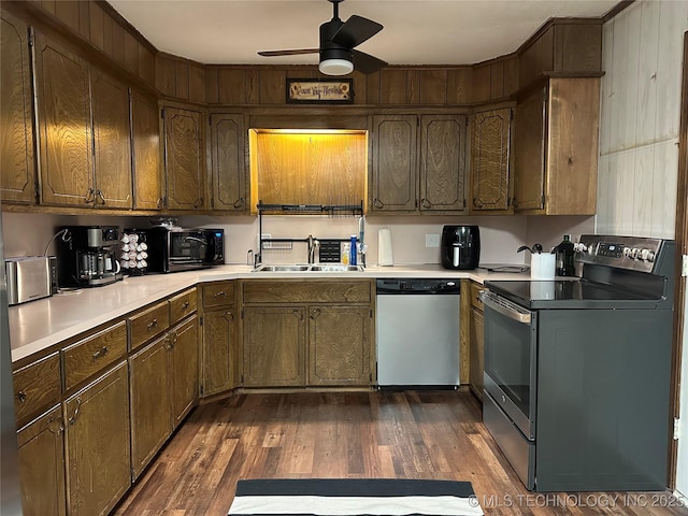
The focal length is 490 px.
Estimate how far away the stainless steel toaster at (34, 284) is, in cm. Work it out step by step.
Endpoints: (5, 281), (57, 281)
Actual span ≈ 23.5 cm
Span in the image = 57 - 5 = 52 px
Depth = focal length × actual span / span in the image = 490 × 23.5 / 52 = 221.4 cm
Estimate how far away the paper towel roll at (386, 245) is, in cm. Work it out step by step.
Endpoints: (386, 228), (385, 266)
Actual span ≈ 31.7 cm
Span in the image = √((386 - 385)² + (266 - 228)²) = 38 px
Depth = focal length × actual span / span in the image = 490 × 31.7 / 38 = 408.8 cm
